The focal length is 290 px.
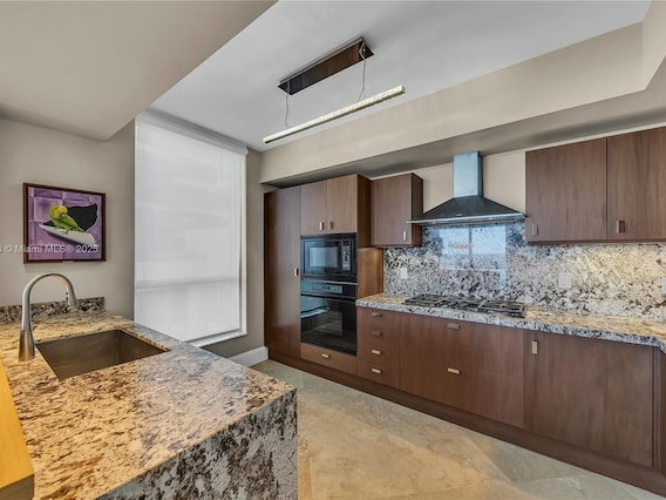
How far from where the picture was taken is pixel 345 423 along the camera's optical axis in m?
2.43

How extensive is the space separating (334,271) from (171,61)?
226 cm

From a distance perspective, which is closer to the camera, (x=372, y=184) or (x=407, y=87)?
(x=407, y=87)

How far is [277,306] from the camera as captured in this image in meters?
3.67

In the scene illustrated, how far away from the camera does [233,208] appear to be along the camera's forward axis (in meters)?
3.46

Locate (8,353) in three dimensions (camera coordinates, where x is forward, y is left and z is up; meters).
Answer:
(1.26, 1.46, -0.47)

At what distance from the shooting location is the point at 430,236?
3129 mm

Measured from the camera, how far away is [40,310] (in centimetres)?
199

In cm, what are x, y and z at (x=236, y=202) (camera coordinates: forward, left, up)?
(348, 117, 57)

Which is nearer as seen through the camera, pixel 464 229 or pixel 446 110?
pixel 446 110

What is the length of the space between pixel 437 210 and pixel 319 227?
1244 millimetres

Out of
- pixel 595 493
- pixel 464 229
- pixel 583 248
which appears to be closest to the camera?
pixel 595 493

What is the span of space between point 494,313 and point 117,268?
121 inches

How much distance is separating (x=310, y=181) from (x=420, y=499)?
3.21 meters

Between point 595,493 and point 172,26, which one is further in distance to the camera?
point 595,493

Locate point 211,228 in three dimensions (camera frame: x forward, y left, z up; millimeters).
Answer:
(3238, 1373, 244)

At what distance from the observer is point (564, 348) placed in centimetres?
201

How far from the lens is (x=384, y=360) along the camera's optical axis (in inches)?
109

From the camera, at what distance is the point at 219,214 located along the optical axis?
3.31 m

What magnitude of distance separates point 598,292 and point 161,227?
385 cm

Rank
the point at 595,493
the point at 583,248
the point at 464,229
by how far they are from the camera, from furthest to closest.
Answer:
the point at 464,229, the point at 583,248, the point at 595,493

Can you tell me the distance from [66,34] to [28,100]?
0.86 m

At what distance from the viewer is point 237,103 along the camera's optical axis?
2.53 m
